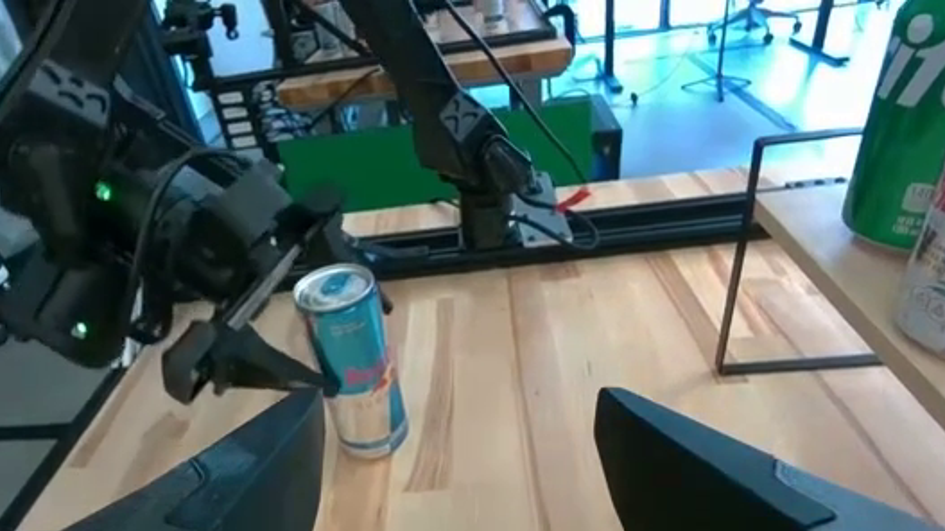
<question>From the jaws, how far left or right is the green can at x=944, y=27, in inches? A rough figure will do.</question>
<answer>Roughly 8 in right.</answer>
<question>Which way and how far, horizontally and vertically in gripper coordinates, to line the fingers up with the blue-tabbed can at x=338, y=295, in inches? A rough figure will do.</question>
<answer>Go 2 in left and 2 in down.</answer>
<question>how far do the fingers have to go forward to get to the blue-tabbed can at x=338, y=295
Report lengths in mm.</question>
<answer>234 mm along the approach axis.</answer>
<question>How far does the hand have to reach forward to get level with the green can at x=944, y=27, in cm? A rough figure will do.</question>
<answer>Still 15 cm.</answer>
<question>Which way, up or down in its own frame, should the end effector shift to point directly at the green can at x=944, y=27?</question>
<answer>The gripper should go up.</answer>
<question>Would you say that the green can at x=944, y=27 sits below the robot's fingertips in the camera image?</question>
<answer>No.</answer>
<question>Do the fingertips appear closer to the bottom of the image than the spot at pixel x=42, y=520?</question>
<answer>No.</answer>
